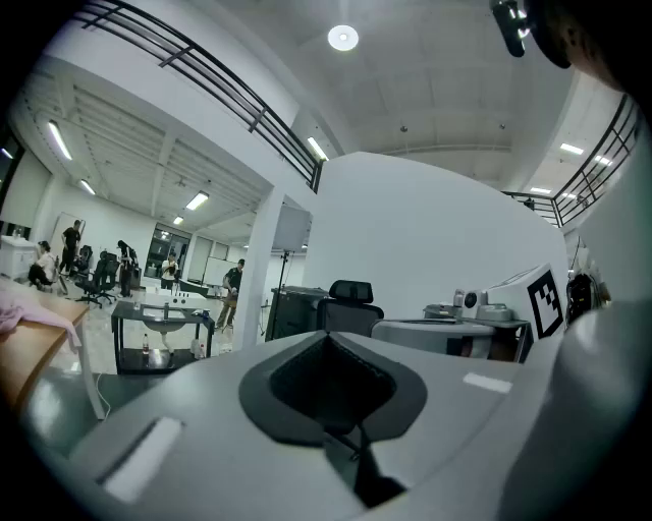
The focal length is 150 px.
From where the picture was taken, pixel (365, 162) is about 2.538 meters away.
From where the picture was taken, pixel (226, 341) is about 2.430 meters away.
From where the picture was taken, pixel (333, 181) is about 2.788 meters away.
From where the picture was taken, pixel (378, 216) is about 2.230 meters away.
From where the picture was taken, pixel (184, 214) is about 3.784 meters away.
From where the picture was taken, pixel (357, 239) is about 2.326 meters away.
